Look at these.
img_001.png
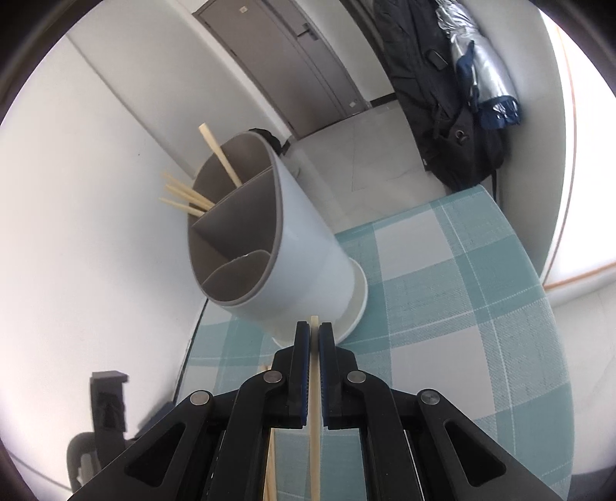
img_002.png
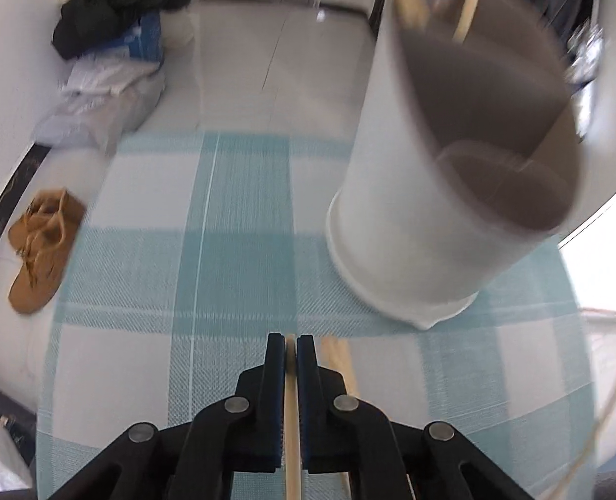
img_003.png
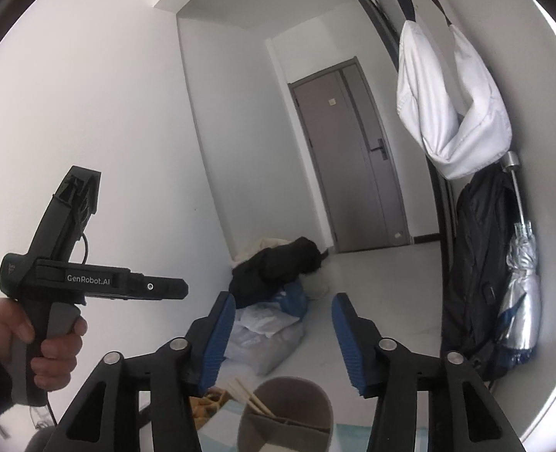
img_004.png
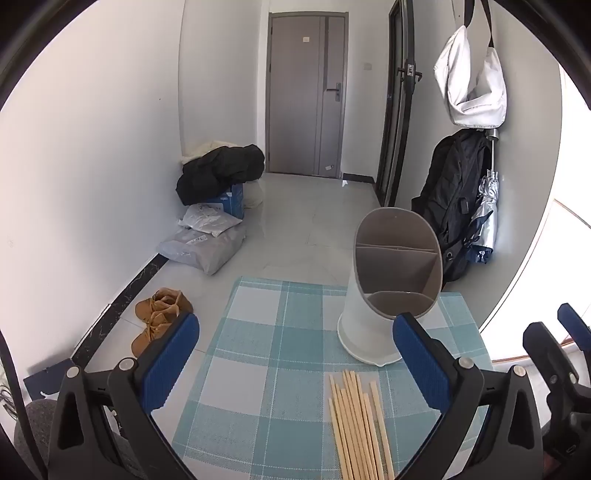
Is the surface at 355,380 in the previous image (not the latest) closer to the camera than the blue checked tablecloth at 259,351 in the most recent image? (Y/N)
Y
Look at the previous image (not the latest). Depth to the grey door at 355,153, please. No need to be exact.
222 centimetres
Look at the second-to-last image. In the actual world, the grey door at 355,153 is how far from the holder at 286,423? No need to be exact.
237 centimetres
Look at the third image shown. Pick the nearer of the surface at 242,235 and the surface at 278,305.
The surface at 278,305
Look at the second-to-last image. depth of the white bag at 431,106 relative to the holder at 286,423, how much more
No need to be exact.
11 centimetres
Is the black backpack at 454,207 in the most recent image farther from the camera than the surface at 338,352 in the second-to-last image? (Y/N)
N
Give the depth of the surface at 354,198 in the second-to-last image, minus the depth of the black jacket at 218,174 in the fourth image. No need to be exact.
132 centimetres
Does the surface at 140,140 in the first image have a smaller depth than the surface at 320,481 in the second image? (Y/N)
N
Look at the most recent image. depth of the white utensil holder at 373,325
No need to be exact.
23 centimetres
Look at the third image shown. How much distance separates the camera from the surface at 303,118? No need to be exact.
241 centimetres
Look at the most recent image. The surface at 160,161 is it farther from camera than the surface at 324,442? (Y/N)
Y
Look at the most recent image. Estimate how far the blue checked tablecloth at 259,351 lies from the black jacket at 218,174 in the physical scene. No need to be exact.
98 centimetres
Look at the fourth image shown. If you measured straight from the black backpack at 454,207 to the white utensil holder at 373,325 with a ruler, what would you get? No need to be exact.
41 centimetres
